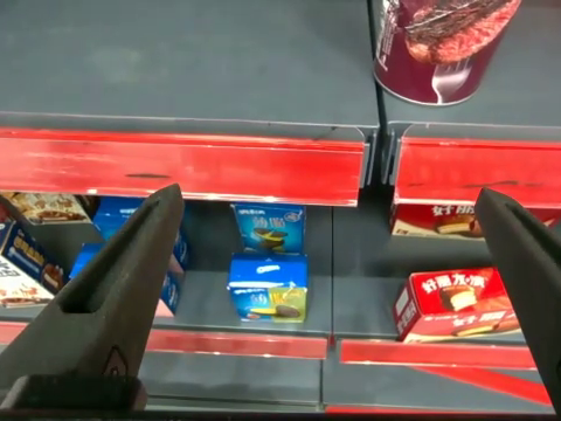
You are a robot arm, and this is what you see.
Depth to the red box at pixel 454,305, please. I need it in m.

0.434 m

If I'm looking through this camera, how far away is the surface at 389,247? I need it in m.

0.581 m

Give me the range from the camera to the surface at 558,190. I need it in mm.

207 mm

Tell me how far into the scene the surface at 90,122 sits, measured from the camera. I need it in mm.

228 mm

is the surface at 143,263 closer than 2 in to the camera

No

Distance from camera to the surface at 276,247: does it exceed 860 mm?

No

